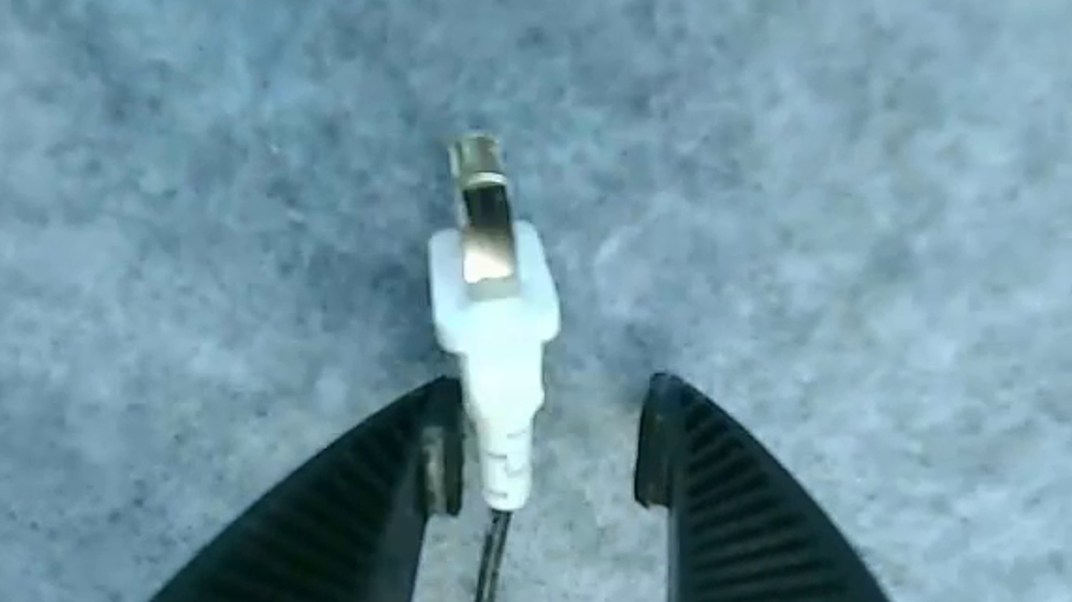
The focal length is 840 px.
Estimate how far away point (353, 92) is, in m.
0.103
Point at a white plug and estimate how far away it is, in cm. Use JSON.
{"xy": [496, 310], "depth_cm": 9.6}
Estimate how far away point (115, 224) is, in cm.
11.2
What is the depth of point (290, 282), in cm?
11.5
